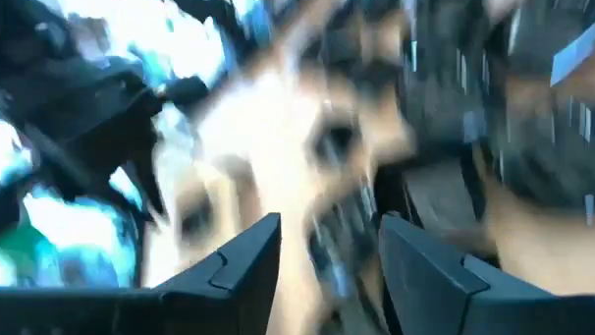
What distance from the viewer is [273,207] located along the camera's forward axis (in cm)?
41.6

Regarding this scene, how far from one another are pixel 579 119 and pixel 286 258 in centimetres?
28.3

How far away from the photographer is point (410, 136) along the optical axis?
0.311 meters

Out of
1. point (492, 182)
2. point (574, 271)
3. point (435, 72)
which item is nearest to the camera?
point (574, 271)

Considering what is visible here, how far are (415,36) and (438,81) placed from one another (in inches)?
2.95

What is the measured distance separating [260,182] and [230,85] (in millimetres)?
294

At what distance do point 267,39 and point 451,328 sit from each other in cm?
64.4

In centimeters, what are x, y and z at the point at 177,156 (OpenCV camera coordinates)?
(-22.5, -2.0, 59.7)

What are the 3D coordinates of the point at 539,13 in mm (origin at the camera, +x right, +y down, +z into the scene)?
(207, -132, 268)

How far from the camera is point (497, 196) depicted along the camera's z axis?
0.224m

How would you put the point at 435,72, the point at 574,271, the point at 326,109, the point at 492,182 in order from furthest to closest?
the point at 326,109
the point at 435,72
the point at 492,182
the point at 574,271

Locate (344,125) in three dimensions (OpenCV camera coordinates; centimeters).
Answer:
(5.8, -5.2, 39.6)

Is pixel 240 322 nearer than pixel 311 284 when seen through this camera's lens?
Yes

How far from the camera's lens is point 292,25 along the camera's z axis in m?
0.602

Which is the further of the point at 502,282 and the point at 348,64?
the point at 348,64

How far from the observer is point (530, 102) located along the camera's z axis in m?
0.234

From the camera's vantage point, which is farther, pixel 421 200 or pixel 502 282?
pixel 421 200

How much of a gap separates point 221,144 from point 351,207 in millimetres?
354

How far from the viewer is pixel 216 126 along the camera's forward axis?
63.7 cm

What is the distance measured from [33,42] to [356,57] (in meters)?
0.345

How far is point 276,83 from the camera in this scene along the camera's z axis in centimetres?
55.0

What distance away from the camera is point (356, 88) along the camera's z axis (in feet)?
1.338

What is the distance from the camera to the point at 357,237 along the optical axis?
274 mm
